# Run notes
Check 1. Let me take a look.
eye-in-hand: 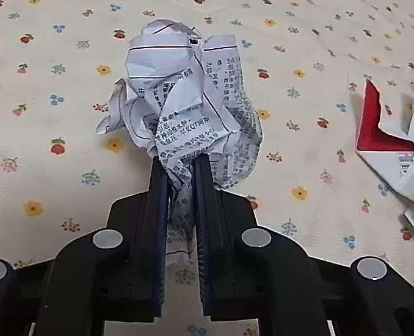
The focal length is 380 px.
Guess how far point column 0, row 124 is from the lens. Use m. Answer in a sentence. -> The depth of point column 0, row 124 is 0.156m.
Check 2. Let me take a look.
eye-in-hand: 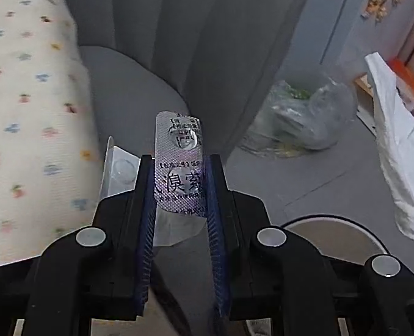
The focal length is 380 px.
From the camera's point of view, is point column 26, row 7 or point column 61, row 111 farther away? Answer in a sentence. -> Between point column 61, row 111 and point column 26, row 7, the greater distance from the camera belongs to point column 26, row 7.
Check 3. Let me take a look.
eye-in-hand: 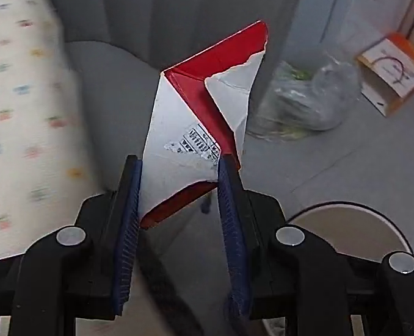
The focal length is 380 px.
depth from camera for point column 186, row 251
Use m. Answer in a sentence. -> The image puts point column 186, row 251 at a depth of 0.897m.
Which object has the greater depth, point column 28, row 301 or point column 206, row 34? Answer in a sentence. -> Comparing point column 28, row 301 with point column 206, row 34, the object at greater depth is point column 206, row 34.
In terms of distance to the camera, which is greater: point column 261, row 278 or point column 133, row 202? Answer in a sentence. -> From the camera's viewpoint, the farther of point column 261, row 278 and point column 133, row 202 is point column 133, row 202.
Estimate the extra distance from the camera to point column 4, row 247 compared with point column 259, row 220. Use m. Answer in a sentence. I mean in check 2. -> Point column 4, row 247 sits deeper in the scene than point column 259, row 220, by 0.059m.
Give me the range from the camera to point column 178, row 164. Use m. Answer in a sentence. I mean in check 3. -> Point column 178, row 164 has a depth from the camera of 0.127m.
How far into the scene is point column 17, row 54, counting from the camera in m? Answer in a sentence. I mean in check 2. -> The camera is separated from point column 17, row 54 by 0.211m.
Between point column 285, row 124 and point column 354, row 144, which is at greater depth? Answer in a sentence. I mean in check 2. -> Looking at point column 285, row 124 and point column 354, row 144, the one further back is point column 354, row 144.
